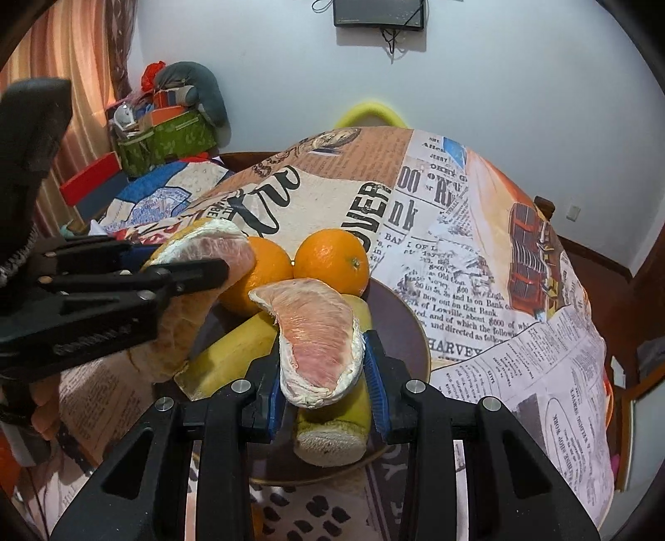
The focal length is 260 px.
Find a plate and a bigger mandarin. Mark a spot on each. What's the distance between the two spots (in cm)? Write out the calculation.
Plate: at (273, 465), depth ≈ 10.3 cm
Bigger mandarin: at (331, 256), depth ≈ 18.5 cm
Difference in the image plane ≈ 11.4 cm
Depth difference = 18.5 - 10.3 = 8.2 cm
Total distance = √(difference in the image plane² + depth difference²) = √(11.4² + 8.2²) = 14.0 cm
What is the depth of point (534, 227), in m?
0.30
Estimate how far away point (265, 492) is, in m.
0.11
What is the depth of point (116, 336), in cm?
6.7
